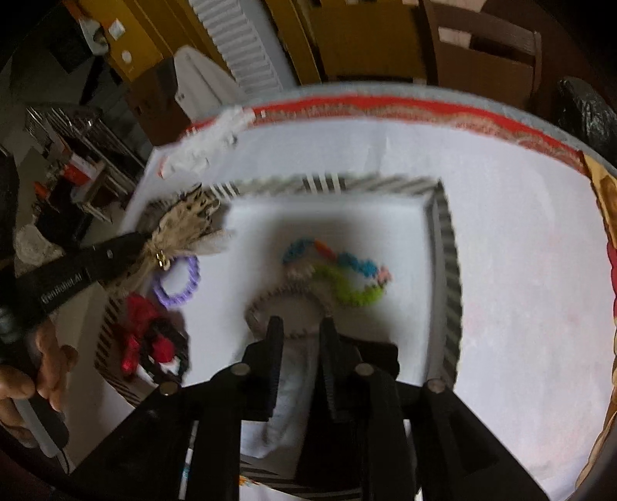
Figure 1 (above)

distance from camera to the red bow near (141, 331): 7.4 in
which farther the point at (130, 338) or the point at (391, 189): The point at (130, 338)
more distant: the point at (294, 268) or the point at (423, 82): The point at (423, 82)
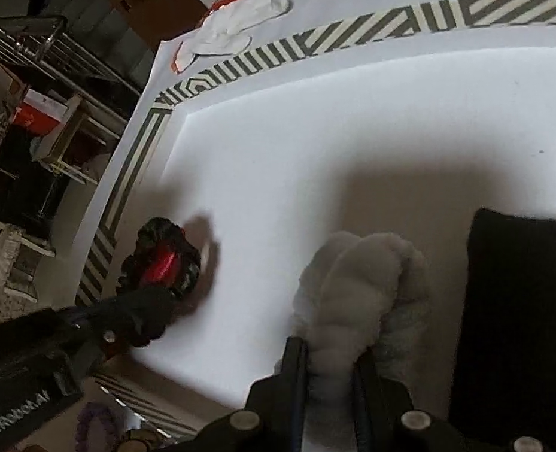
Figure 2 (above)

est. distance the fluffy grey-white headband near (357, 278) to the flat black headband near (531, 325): 2.2 in
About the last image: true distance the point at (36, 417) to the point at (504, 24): 10.2 in
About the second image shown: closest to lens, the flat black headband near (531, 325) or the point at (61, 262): The flat black headband near (531, 325)
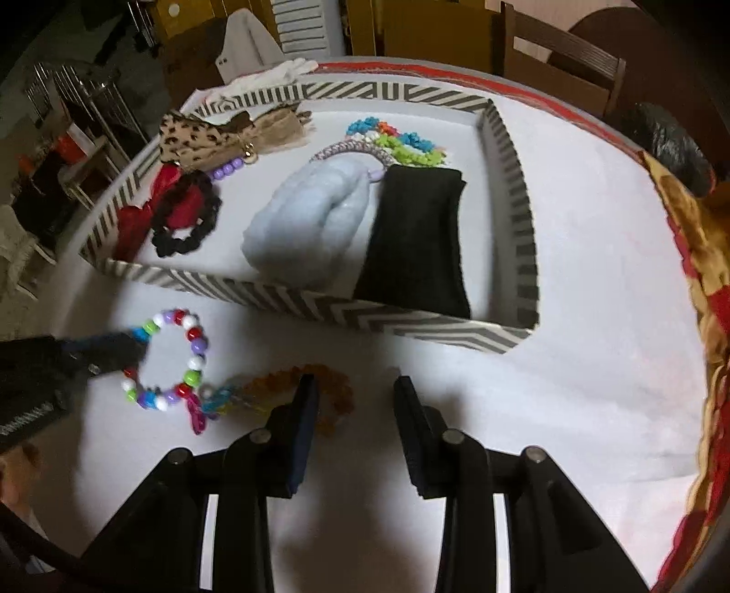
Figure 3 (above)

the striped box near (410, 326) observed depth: 4.6 in
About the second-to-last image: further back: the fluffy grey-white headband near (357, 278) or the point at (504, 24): The point at (504, 24)
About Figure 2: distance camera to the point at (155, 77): 17.7 in
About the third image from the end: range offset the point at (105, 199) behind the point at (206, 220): 78.3 in
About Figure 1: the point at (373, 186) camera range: 6.8 in
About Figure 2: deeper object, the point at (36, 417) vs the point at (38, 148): The point at (38, 148)
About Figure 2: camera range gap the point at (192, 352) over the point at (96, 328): 2.1 in
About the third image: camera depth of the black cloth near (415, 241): 4.8 in
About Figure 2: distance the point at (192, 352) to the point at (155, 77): 15.4 in
